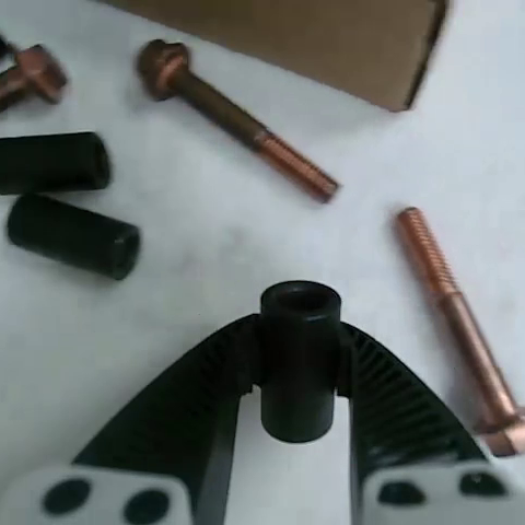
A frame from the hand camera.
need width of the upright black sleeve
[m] 0.019
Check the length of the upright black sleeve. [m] 0.042
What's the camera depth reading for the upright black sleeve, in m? 0.119
